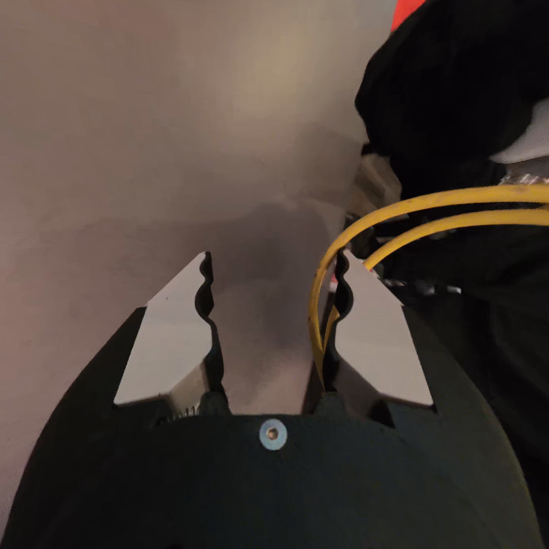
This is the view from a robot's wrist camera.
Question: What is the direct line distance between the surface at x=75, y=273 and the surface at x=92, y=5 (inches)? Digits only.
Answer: 7.2

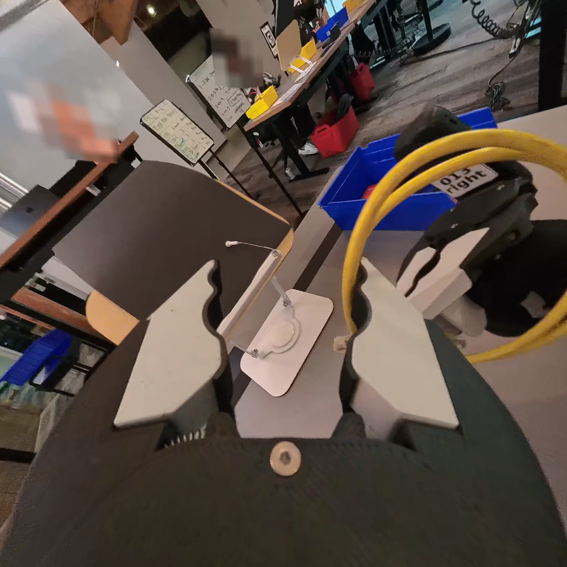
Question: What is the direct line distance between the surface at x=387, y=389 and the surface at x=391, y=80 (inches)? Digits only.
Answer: 152.3

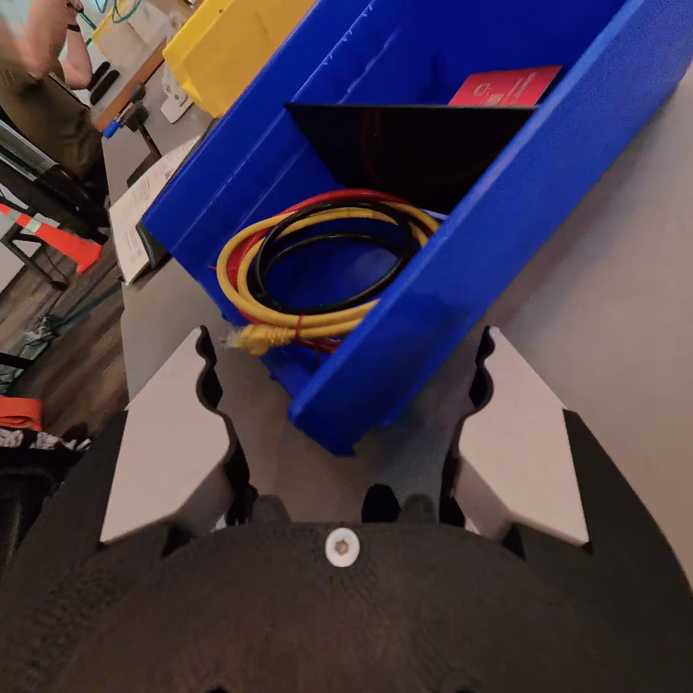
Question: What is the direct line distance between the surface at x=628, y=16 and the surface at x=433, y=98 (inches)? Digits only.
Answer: 8.1

